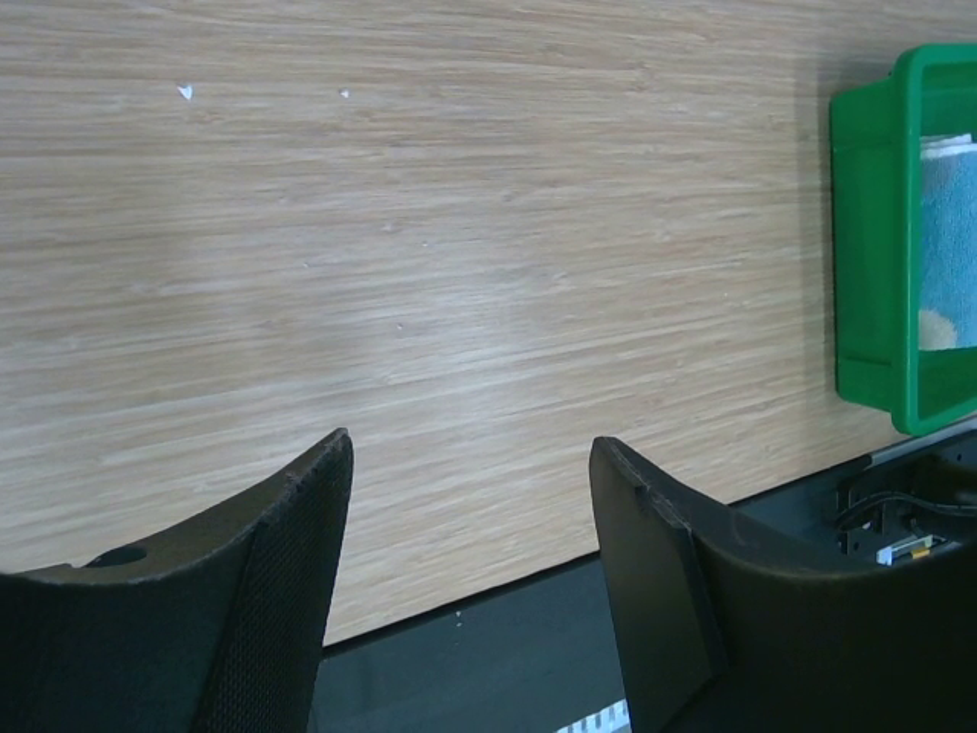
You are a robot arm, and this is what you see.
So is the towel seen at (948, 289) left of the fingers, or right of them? right
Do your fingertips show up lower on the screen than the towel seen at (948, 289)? yes
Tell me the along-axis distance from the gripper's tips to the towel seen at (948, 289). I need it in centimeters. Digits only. 21.8
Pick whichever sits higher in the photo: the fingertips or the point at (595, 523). the fingertips
